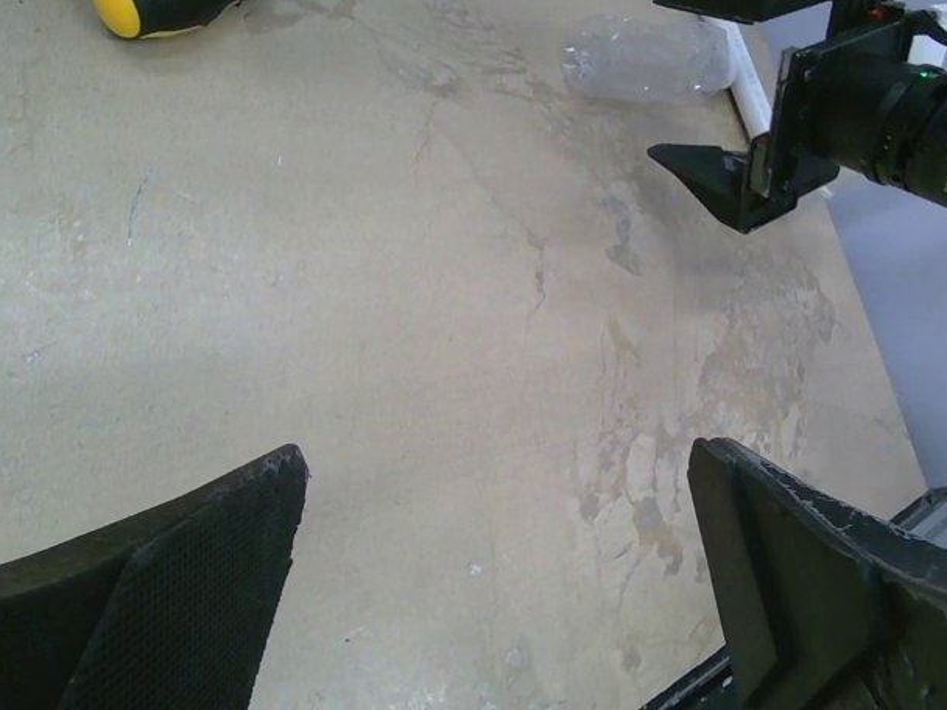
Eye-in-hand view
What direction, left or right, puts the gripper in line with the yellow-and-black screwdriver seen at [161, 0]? left
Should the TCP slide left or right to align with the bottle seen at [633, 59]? right
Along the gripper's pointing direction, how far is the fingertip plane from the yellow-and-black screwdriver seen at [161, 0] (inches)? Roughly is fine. approximately 7 inches
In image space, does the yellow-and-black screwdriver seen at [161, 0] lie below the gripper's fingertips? no
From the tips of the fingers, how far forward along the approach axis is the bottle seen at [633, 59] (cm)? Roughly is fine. approximately 42 centimeters
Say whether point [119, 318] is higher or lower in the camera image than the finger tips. higher
